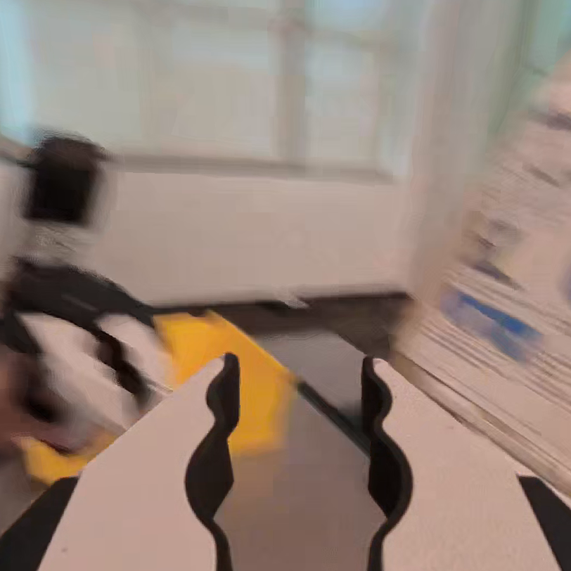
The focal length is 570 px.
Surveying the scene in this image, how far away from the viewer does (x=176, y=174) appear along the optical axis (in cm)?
317.9

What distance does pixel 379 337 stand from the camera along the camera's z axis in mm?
3225

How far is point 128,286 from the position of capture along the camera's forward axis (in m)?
3.180

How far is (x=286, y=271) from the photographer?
3612 millimetres

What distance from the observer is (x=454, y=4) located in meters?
3.627

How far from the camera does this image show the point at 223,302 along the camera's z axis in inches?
135.93

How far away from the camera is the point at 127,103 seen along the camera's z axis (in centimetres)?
306.6

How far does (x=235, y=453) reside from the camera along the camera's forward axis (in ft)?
2.233
